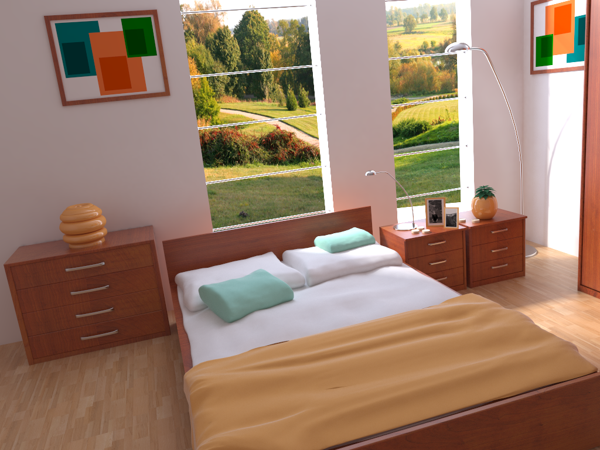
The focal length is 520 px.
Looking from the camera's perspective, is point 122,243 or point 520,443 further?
point 122,243

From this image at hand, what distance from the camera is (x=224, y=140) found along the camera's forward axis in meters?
5.55

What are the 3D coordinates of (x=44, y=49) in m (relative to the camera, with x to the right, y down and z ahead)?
(-1.51, -1.04, 3.07)

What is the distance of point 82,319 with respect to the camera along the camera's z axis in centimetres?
306

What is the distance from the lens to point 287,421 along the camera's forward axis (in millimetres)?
1702

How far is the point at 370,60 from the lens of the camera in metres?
3.67

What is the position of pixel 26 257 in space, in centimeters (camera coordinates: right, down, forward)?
(-157, 19, 297)

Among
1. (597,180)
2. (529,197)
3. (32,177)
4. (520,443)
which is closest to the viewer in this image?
(520,443)

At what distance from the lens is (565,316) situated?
2935mm

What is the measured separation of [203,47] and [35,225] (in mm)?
2810

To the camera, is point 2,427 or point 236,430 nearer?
point 236,430

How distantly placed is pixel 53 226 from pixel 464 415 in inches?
107

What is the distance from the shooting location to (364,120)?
375cm

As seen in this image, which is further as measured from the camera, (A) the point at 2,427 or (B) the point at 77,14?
(B) the point at 77,14

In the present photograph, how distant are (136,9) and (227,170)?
8.44 feet

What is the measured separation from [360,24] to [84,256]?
236cm

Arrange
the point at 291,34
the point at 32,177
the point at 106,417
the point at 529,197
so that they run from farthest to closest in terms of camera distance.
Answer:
the point at 291,34 → the point at 529,197 → the point at 32,177 → the point at 106,417

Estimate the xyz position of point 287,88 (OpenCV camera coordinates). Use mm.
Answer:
(-130, -1478, 5612)

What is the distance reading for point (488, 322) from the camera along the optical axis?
7.31 feet

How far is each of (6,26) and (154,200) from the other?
1302mm

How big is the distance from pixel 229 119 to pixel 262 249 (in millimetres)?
2485

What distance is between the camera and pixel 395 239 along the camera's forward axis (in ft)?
11.0

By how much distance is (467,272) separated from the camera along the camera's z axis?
3460 mm
